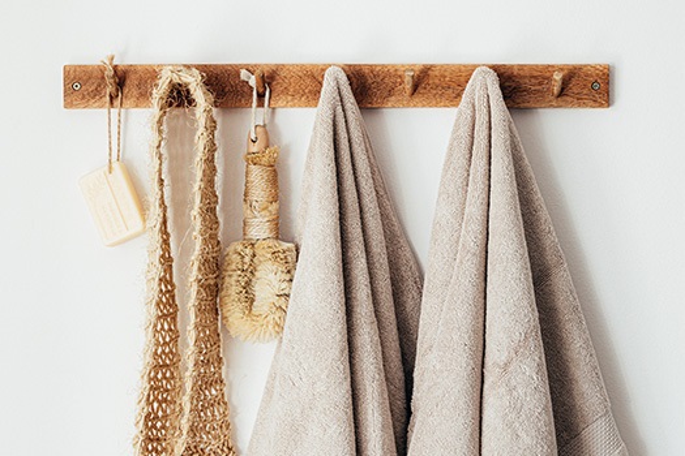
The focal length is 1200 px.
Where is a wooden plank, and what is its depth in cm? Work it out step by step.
Location: (362, 84)
Endpoints: (64, 84), (608, 87)
Size in pixels = √((608 − 64)² + (87 − 84)²) = 544 px
Physical size ≈ 60.5 cm
Distance = focal length × physical size ÷ size in pixels = 1200 × 60.5 ÷ 544 = 133.5 cm
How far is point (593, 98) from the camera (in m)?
1.33
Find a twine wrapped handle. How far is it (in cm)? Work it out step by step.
Location: (260, 189)
Endpoints: (260, 239), (261, 125)
Size in pixels = √((261 − 260)² + (239 − 125)²) = 114 px
Physical size ≈ 12.4 cm
Distance = focal length × physical size ÷ size in pixels = 1200 × 12.4 ÷ 114 = 130.5 cm
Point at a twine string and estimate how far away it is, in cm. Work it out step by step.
Location: (110, 95)
Endpoints: (110, 55), (111, 171)
Size in pixels = √((111 − 110)² + (171 − 55)²) = 116 px
Physical size ≈ 12.8 cm
Distance = focal length × physical size ÷ size in pixels = 1200 × 12.8 ÷ 116 = 132.4 cm
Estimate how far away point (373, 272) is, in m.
1.28
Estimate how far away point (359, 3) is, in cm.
135.3
